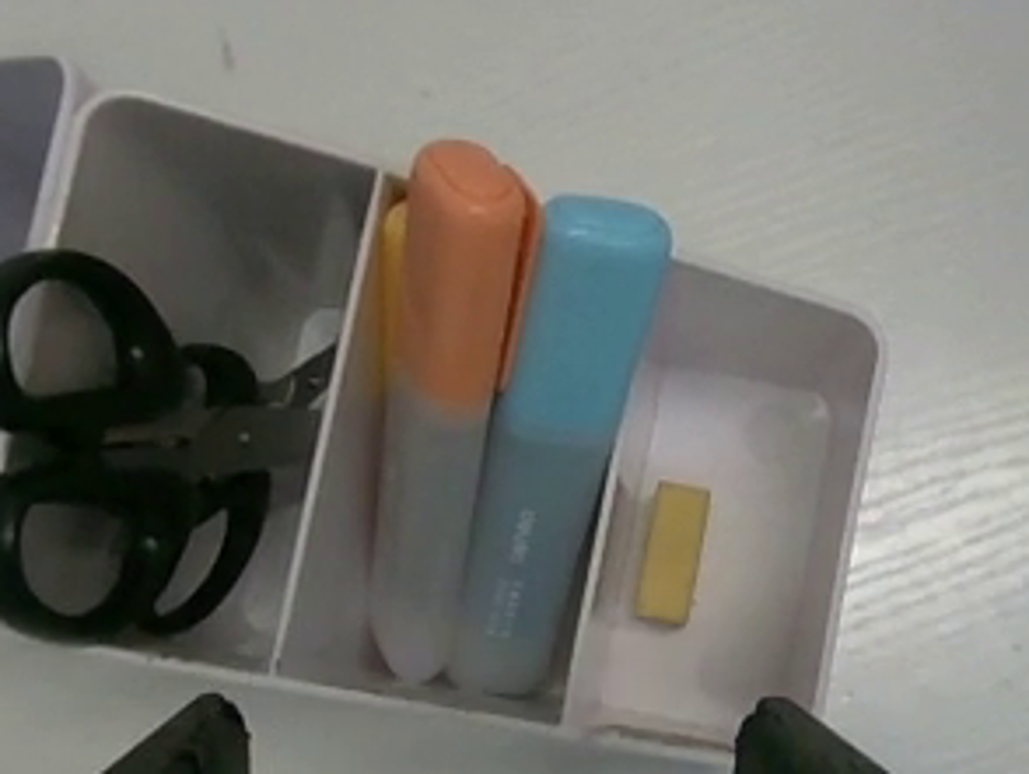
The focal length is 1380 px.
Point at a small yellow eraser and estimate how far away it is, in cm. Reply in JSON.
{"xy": [673, 551], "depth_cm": 32.4}
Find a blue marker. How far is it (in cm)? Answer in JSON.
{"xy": [558, 453], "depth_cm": 25.2}
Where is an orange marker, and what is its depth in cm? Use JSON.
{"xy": [449, 383], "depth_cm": 23.4}
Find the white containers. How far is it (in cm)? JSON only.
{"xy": [859, 415], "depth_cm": 28.5}
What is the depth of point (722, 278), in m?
0.267
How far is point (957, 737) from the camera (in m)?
0.332
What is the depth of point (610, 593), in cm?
34.0
